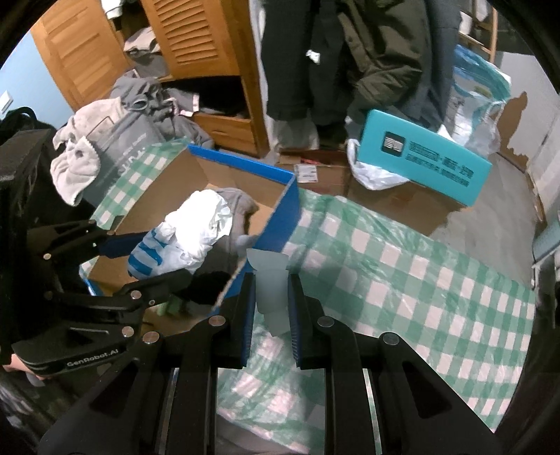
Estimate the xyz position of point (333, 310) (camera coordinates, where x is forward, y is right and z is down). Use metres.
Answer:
(0.290, 0.091, 0.124)

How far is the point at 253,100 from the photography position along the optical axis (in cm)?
71.6

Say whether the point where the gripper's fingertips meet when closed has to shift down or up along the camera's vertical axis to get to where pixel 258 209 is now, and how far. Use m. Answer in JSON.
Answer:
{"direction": "up", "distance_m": 0.066}

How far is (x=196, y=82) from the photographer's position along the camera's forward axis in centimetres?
88.5

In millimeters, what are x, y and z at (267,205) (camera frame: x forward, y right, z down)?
(387, -6, -38)

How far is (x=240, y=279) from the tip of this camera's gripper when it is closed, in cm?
10.7

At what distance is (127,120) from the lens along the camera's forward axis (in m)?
0.493

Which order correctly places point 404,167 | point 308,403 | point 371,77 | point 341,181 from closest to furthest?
point 308,403, point 371,77, point 404,167, point 341,181

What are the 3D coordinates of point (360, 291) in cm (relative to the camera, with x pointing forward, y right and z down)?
(29.9, 13.6, 9.9)

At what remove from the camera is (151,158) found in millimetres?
536

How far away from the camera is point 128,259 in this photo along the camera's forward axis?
0.437 feet

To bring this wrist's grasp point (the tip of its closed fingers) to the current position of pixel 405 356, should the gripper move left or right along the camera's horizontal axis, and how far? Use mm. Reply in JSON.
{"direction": "right", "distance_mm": 44}

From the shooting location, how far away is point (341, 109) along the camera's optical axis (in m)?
0.493

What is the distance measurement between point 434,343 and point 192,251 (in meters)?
0.375

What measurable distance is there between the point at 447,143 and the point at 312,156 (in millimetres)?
505

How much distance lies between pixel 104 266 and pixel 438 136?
703 millimetres

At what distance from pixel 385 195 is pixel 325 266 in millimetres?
364

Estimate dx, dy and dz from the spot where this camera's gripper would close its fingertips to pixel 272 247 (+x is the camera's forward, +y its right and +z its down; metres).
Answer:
(0.160, 0.000, -0.008)

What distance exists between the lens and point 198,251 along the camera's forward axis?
0.471ft

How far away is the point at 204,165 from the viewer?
39.3cm

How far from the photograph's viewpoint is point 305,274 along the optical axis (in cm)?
31.1

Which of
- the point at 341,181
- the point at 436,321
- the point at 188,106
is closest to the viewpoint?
the point at 436,321

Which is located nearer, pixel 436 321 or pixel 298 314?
pixel 298 314

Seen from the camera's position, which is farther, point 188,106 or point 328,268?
point 188,106

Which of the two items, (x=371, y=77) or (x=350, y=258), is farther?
(x=371, y=77)

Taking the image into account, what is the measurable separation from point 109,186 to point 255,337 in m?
0.613

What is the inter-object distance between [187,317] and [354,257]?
0.287 m
